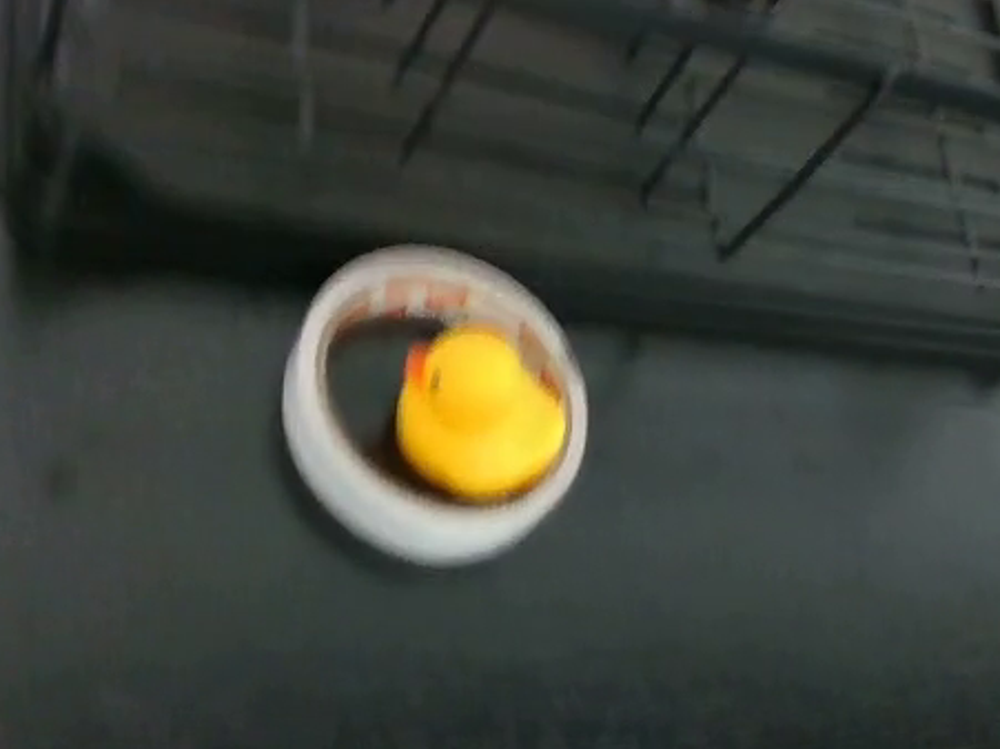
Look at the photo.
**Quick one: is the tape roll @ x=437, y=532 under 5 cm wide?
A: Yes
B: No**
B

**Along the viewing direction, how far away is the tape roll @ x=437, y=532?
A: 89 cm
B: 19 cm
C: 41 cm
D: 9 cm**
C

